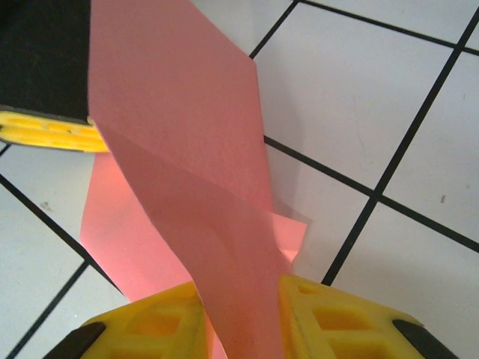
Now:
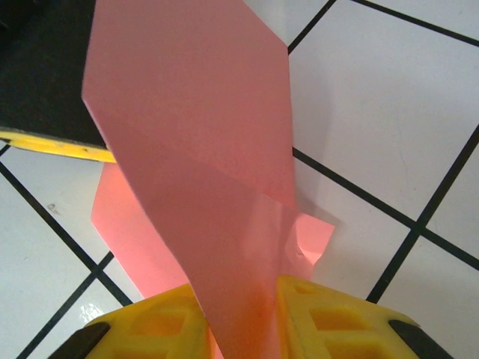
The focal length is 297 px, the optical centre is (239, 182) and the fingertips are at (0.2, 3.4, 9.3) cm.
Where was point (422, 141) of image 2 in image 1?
[376, 121]
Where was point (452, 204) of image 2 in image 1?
[403, 173]
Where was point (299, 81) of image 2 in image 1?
[266, 78]
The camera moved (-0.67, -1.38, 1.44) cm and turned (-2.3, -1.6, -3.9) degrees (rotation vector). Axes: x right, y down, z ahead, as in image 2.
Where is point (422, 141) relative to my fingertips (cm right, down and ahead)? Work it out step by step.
Same point in image 1: (376, 121)
Lens distortion: small
With the camera's turn undone = (376, 121) rotated by (2.3, 1.6, 3.9) degrees = (392, 118)
Parallax in x = 392 - 422 = -30 px
Pixels from centre = 392 - 239 = 153 px
Depth = (focal length × move right - pixels from centre × move ahead) / parallax = (297 × (-0.67) - 153 × 1.44) / (-30) = (-198.99 - 220.32) / (-30) = -419.31 / (-30) = 14.0 cm
Right of the camera ≈ 8.8 cm
Down from the camera ≈ -2.0 cm
Offset = (right, down, depth) - fingertips = (8.8, -2.0, 14.0) - (0.2, 3.4, 9.3) = (8.6, -5.4, 4.7) cm
Would closing now pinch that exact spot? no
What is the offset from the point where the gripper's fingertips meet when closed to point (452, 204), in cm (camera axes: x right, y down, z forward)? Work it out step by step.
Same point in image 1: (403, 173)
Lens distortion: small
With the camera's turn undone = (403, 173) rotated by (2.3, 1.6, 3.9) degrees = (415, 172)
Parallax in x = 415 - 452 = -37 px
Pixels from centre = 415 - 239 = 176 px
Depth = (focal length × move right - pixels from centre × move ahead) / parallax = (297 × (-0.67) - 176 × 1.44) / (-37) = (-198.99 - 253.44) / (-37) = -452.43 / (-37) = 12.2 cm
Right of the camera ≈ 8.9 cm
Down from the camera ≈ 0.9 cm
Offset = (right, down, depth) - fingertips = (8.9, 0.9, 12.2) - (0.2, 3.4, 9.3) = (8.7, -2.5, 2.9) cm
Would closing now pinch that exact spot? no
